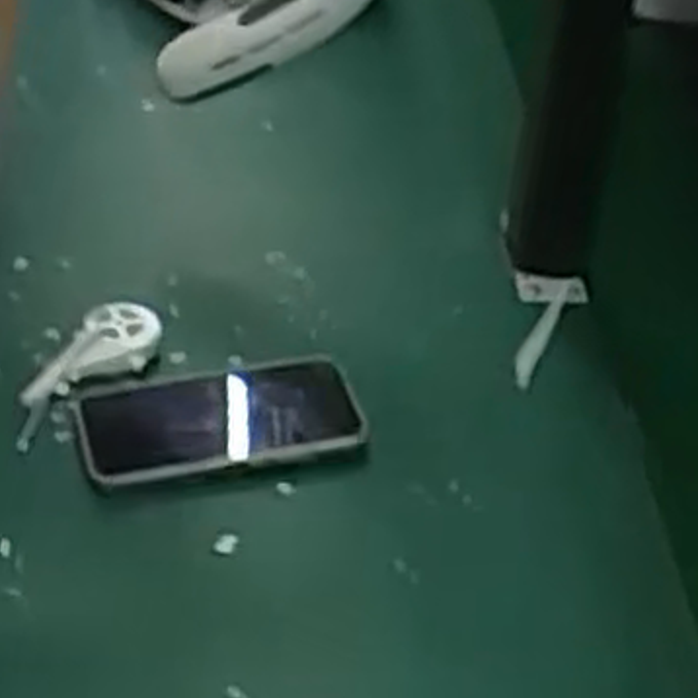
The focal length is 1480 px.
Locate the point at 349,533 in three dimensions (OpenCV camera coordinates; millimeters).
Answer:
(1, 96, 770)

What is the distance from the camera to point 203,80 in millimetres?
880

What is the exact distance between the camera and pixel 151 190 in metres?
0.980

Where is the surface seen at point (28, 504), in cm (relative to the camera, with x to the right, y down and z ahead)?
(-17.1, 8.2, 77.7)

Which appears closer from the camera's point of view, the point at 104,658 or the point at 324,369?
the point at 104,658

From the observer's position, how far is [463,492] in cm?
80.4

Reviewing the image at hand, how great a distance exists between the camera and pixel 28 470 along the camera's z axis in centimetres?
79.6

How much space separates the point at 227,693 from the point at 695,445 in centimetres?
30.2

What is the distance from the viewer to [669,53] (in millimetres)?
1132

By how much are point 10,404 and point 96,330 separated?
2.61 inches

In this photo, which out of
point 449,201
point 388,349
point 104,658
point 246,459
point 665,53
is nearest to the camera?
point 104,658

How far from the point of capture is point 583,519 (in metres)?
0.789

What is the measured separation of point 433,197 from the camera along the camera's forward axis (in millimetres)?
987

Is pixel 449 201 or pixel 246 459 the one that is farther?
pixel 449 201

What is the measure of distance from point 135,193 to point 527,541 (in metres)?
0.361

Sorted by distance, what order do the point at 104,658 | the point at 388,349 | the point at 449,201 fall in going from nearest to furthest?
the point at 104,658 < the point at 388,349 < the point at 449,201

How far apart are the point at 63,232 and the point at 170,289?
0.252 feet

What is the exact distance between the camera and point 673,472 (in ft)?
2.681

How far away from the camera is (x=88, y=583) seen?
0.727 meters

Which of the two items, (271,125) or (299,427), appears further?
(271,125)

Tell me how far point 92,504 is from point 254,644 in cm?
12.8

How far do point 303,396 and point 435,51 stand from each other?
0.369 m

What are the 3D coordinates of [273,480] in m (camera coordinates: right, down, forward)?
(-0.040, 0.070, 0.791)
